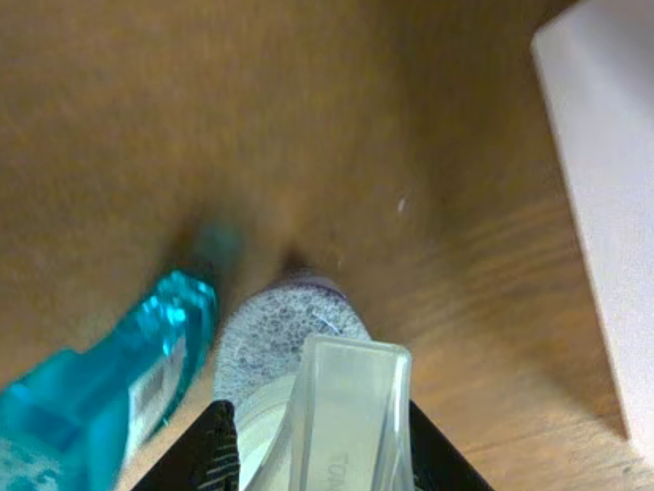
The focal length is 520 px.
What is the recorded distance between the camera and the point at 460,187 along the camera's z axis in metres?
0.229

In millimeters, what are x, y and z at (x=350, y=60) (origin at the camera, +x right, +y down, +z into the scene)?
(10, -81, 224)

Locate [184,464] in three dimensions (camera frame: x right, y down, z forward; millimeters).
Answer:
(-19, 30, 69)

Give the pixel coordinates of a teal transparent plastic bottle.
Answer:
[86, 417]

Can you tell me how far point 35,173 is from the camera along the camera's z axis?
239 millimetres

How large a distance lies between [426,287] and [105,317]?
0.154m

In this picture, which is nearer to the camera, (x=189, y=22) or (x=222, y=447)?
(x=222, y=447)

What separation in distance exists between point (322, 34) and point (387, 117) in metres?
0.046

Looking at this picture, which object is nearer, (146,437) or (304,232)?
(146,437)

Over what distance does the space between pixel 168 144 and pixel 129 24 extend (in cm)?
5.6

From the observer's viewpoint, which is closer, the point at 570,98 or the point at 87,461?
the point at 87,461

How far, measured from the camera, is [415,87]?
224mm

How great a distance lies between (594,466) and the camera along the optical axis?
24.4 cm

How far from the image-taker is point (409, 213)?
0.231 meters

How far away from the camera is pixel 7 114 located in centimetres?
23.6

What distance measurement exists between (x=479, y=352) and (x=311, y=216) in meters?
0.100

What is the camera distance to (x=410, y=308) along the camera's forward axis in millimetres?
238

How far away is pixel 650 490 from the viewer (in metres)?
0.244
